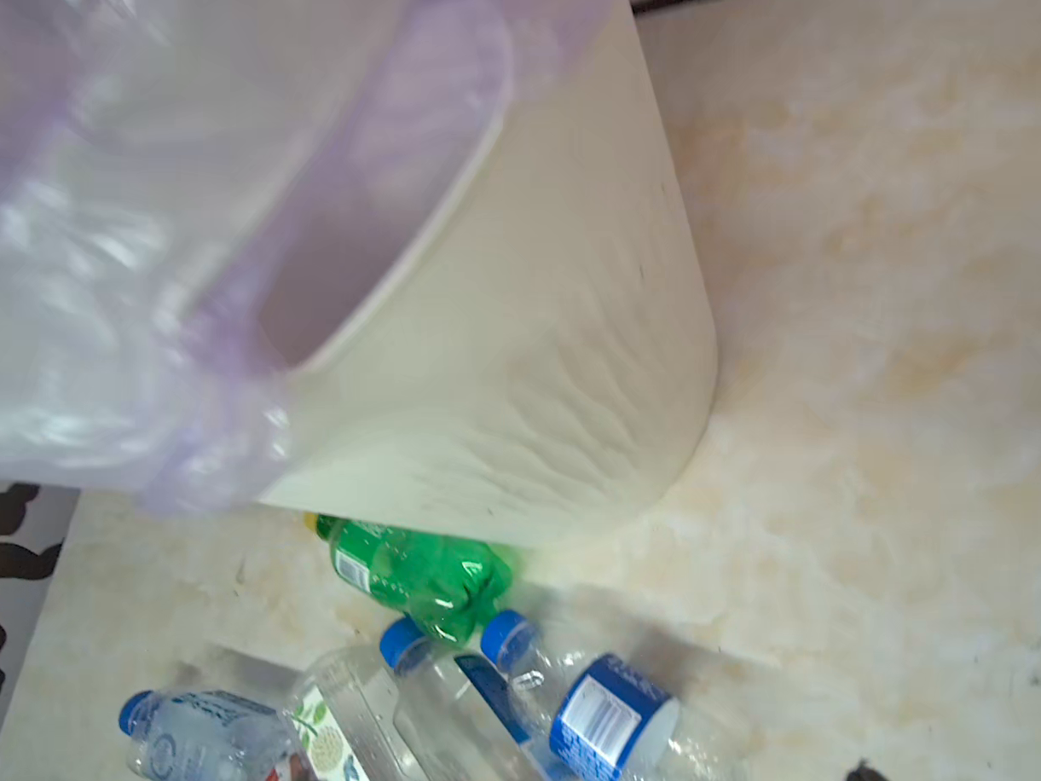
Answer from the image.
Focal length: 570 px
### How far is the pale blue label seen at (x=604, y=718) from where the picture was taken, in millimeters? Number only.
275

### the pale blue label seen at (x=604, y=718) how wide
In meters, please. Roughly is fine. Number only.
0.04

